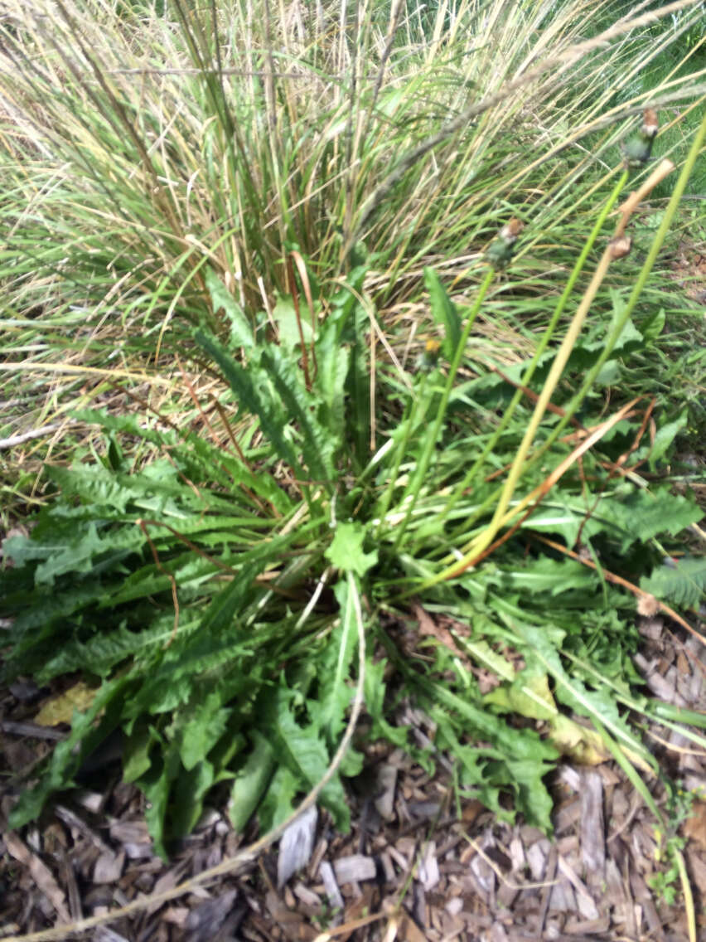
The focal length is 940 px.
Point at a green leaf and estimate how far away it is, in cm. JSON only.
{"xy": [337, 670], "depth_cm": 49.9}
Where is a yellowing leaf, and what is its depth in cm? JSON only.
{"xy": [65, 705], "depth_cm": 51.8}
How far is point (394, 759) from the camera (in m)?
0.510
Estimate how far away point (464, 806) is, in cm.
50.2
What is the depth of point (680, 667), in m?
0.562
